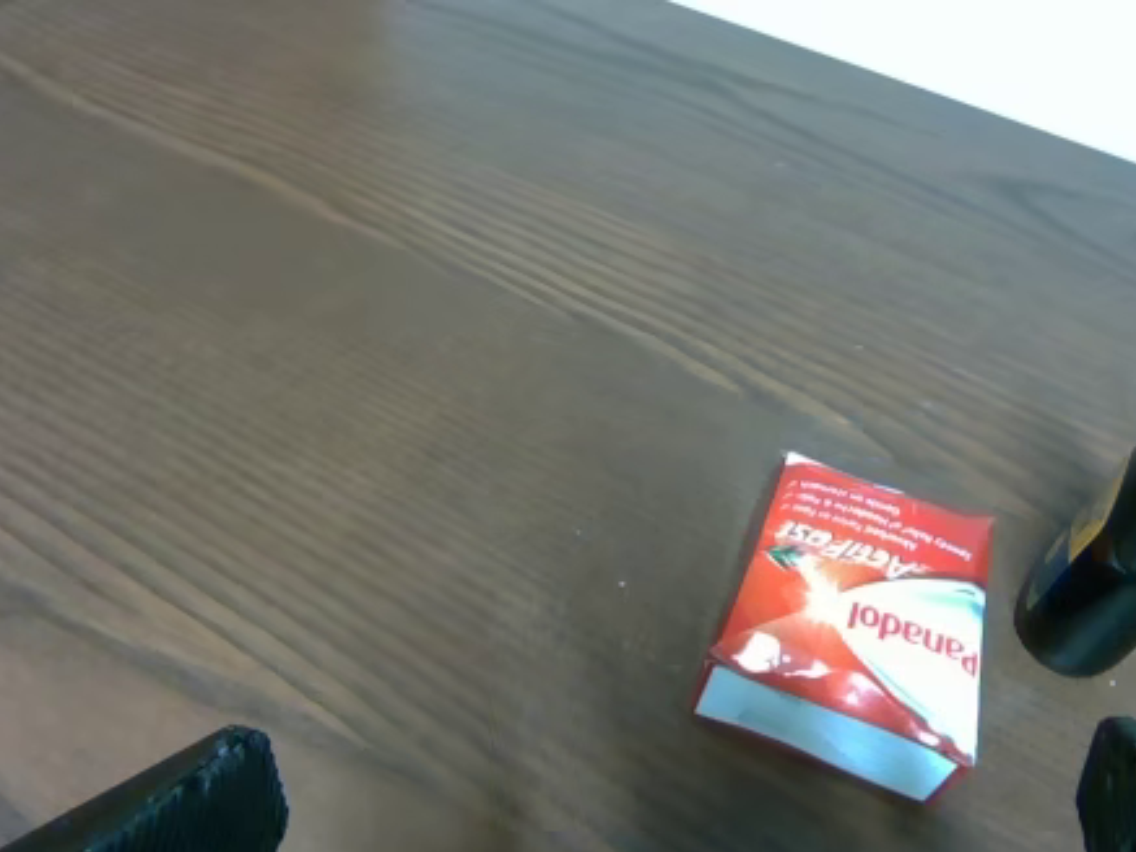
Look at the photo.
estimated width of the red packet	66 mm
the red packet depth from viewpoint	222 mm
